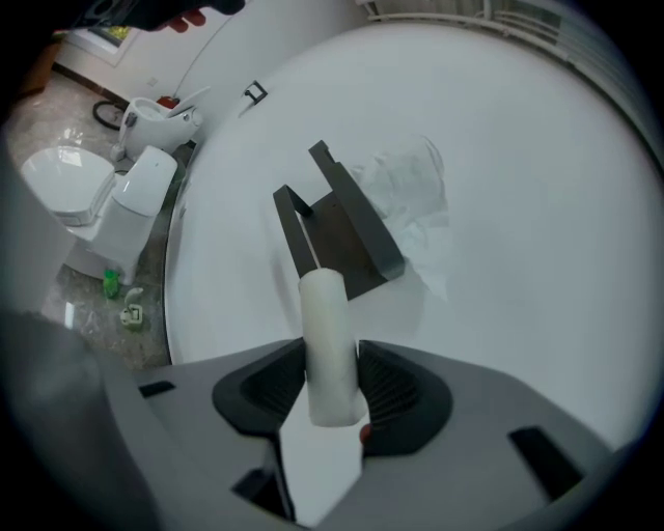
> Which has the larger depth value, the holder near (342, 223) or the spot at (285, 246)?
spot at (285, 246)
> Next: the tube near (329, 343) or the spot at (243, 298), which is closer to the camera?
tube near (329, 343)
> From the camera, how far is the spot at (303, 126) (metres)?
0.317
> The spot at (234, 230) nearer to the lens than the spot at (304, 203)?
No.
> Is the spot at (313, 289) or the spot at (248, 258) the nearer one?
spot at (313, 289)
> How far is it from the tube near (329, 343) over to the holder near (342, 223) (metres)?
0.165
